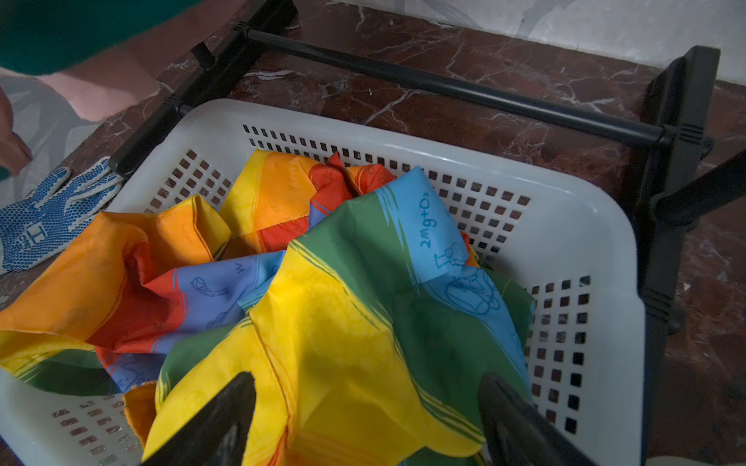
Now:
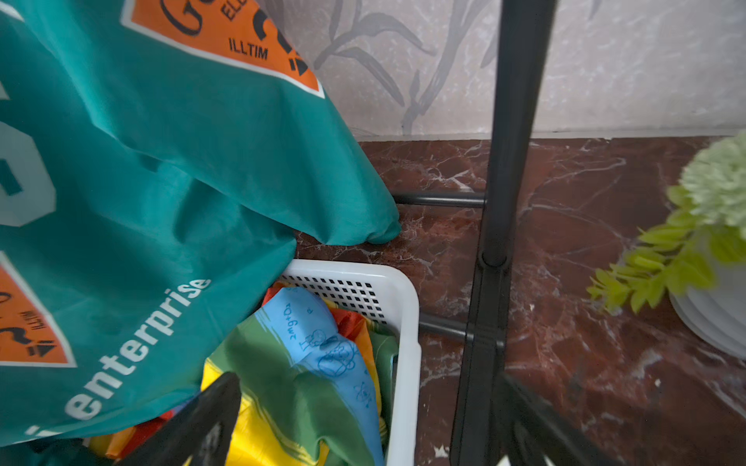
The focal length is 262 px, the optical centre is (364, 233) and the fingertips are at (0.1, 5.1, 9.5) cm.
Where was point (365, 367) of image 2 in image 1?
[506, 310]
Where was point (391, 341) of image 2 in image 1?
[515, 284]
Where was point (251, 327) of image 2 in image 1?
[368, 211]
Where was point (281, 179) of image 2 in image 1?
out of view
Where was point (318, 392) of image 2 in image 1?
[465, 331]
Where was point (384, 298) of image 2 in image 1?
[531, 226]
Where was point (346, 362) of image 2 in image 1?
[487, 297]
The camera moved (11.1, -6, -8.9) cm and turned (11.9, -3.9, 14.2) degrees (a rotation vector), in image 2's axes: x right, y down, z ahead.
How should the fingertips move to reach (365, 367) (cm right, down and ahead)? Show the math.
Match in image 1: (506, 310)
Lens distortion: small
Without the rotation = (506, 310) rotated by (-11.9, 3.9, -14.2) degrees = (566, 332)
Parallax in x = 566 − 365 = 201 px
Pixels from centre = 566 − 364 = 202 px
Depth = (focal length × move right − pixels from centre × move ahead) / parallax = (262 × 11.1 − 202 × (-8.9)) / 201 = (2908.2 − (-1797.8)) / 201 = 4706 / 201 = 23.4 cm
Right of the camera ≈ 0.1 cm
Down from the camera ≈ 11.1 cm
Offset = (right, down, depth) − fingertips = (0.1, 11.1, 23.4) − (0.1, 5.1, 9.5) = (0.0, 6.0, 13.9) cm
Is that point where the fingertips would close? no
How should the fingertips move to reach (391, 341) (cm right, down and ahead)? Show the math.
Match in image 1: (515, 284)
Lens distortion: small
Without the rotation = (515, 284) rotated by (-11.9, 3.9, -14.2) degrees = (564, 301)
Parallax in x = 564 − 391 = 173 px
Pixels from centre = 564 − 364 = 200 px
Depth = (focal length × move right − pixels from centre × move ahead) / parallax = (262 × 11.1 − 200 × (-8.9)) / 173 = (2908.2 − (-1780)) / 173 = 4688.2 / 173 = 27.1 cm
Right of the camera ≈ 2.7 cm
Down from the camera ≈ 10.3 cm
Offset = (right, down, depth) − fingertips = (2.7, 10.3, 27.1) − (0.1, 5.1, 9.5) = (2.6, 5.2, 17.6) cm
Is that point where the fingertips would close? no
